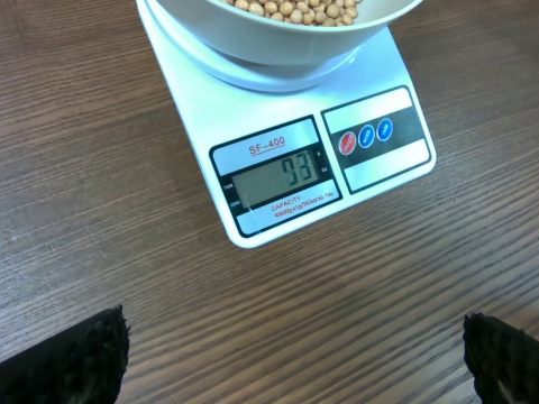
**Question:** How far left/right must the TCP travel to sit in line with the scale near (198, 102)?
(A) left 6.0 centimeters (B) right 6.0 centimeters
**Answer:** (A)

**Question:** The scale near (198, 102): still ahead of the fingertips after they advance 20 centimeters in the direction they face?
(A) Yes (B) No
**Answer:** (B)

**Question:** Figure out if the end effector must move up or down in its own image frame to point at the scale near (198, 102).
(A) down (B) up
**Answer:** (B)

